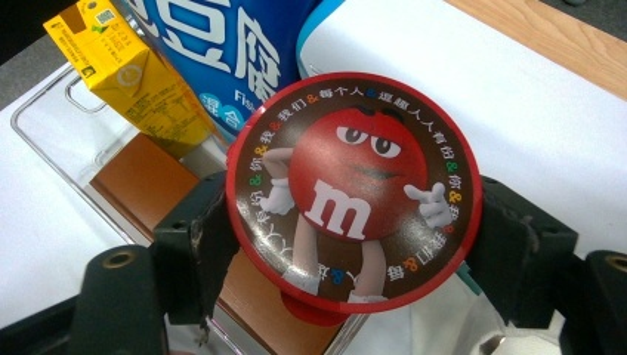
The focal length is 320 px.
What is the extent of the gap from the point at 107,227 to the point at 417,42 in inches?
12.69

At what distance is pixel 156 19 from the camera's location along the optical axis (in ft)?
0.477

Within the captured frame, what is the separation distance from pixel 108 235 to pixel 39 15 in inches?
47.06

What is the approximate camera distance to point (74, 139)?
28.9 cm

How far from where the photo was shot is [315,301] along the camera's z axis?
74mm

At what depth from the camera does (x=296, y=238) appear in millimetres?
79

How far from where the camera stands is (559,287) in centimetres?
6.7

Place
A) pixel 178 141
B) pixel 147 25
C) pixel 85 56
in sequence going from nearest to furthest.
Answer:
pixel 147 25 → pixel 85 56 → pixel 178 141

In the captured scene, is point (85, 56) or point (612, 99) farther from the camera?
point (612, 99)

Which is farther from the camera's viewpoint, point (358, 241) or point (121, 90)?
point (121, 90)

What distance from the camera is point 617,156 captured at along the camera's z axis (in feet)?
0.835

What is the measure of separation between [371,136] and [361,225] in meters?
0.024

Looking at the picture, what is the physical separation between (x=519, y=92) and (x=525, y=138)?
45 mm

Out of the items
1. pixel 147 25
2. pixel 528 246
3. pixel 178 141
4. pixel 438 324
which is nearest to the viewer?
pixel 528 246

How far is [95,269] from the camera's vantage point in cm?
6.1

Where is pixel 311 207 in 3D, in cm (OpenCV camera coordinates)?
(0.0, 0.8, 8.2)

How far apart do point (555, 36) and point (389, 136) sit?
34.5cm

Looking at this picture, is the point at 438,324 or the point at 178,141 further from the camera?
the point at 178,141

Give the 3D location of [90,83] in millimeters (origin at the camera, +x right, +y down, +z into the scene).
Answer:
(-122, -51, 175)

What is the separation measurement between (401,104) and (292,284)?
56mm

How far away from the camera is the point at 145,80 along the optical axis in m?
0.195

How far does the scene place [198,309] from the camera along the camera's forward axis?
7.1 centimetres

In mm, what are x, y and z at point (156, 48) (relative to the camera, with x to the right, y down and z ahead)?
(-86, -71, 176)
